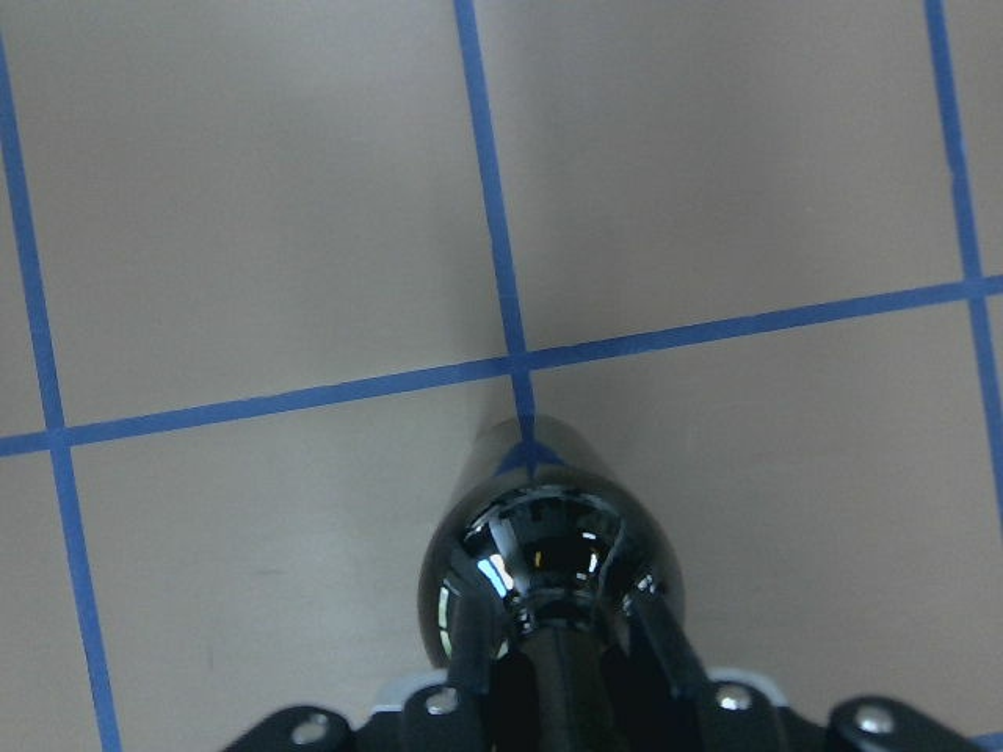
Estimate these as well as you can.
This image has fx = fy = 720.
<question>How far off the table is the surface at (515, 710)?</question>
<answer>0.248 m.</answer>
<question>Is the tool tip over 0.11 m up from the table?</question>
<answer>Yes.</answer>
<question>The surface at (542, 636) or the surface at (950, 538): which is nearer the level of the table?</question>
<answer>The surface at (950, 538).</answer>
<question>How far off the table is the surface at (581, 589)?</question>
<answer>0.211 m.</answer>
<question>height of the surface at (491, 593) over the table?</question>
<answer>0.203 m.</answer>
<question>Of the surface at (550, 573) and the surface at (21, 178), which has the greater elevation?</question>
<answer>The surface at (550, 573).</answer>
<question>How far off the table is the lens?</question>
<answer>0.374 m.</answer>
